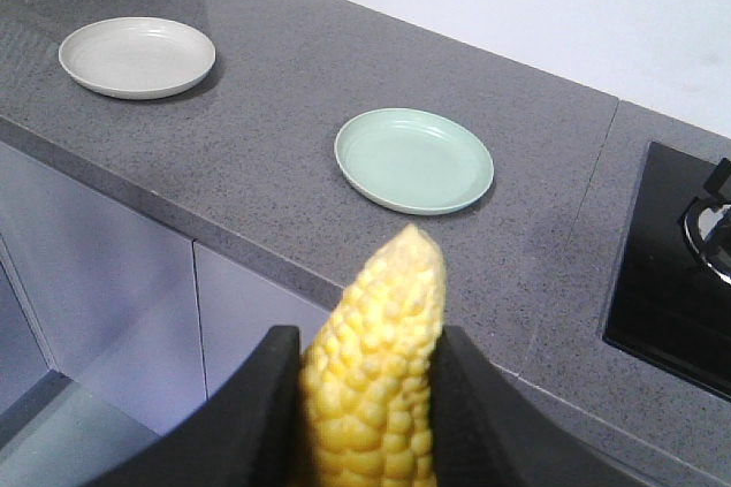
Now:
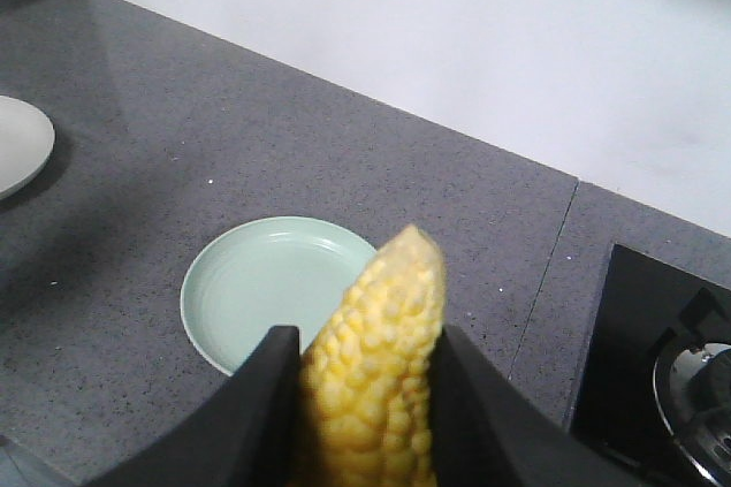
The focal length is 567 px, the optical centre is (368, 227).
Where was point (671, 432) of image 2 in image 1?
[698, 252]
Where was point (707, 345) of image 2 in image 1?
[724, 206]
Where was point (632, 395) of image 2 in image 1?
[669, 234]
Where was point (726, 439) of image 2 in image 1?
out of view
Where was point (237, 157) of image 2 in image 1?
[348, 73]
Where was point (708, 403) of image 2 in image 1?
[728, 234]
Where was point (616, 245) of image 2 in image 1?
[652, 143]
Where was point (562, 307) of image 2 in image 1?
[612, 181]
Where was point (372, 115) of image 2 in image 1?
[447, 48]
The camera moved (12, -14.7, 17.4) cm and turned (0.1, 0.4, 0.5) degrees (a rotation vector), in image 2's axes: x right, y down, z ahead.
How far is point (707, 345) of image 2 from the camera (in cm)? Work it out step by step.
Same point in image 1: (724, 206)
Lens distortion: small
Corrected for the turn = (724, 206) rotated by (-0.1, -0.4, -0.5) degrees = (718, 204)
Disparity in y = 204 − 345 = -141 px
Pixels from centre = 204 − 227 = -23 px
Depth = (focal length × move down − pixels from centre × move ahead) / disparity = (567 × (-14.7) − (-23) × 17.4) / (-141) = (-8334.9 − (-400.2)) / (-141) = -7934.7 / (-141) = 56.3 cm
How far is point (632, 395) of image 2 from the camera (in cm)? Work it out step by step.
Same point in image 1: (669, 234)
Lens distortion: small
Corrected for the turn = (669, 234) rotated by (-0.1, -0.4, -0.5) degrees = (664, 232)
Disparity in y = 232 − 395 = -163 px
Pixels from centre = 232 − 227 = 5 px
Depth = (focal length × move down − pixels from centre × move ahead) / disparity = (567 × (-14.7) − 5 × 17.4) / (-163) = (-8334.9 − 87) / (-163) = -8421.9 / (-163) = 51.7 cm
